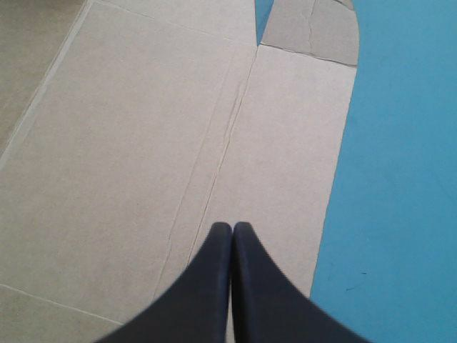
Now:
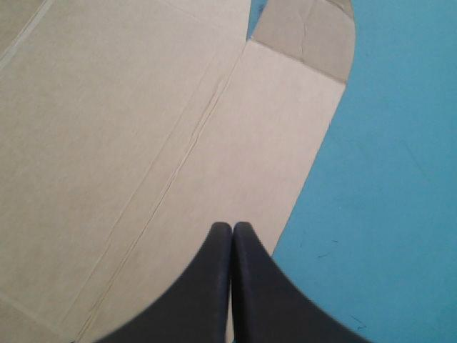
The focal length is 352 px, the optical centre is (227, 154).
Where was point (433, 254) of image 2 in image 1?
out of view
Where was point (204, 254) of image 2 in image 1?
on the gripper
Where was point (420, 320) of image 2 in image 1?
out of view
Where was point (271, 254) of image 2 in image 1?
[299, 286]
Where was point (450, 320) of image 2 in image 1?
out of view
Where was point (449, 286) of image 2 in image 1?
out of view
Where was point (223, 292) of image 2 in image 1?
on the gripper
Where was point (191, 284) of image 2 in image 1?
on the gripper
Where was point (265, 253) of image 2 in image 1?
on the gripper
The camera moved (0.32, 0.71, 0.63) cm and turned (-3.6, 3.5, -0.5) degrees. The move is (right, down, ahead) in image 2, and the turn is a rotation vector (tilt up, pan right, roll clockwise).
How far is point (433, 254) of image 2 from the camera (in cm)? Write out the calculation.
Match in image 1: out of view, so can't triangulate
Depth by eye: about 28.8 cm
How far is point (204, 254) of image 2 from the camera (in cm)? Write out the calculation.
Match in image 1: it moves with the camera, so can't triangulate
Depth by eye: about 9.5 cm
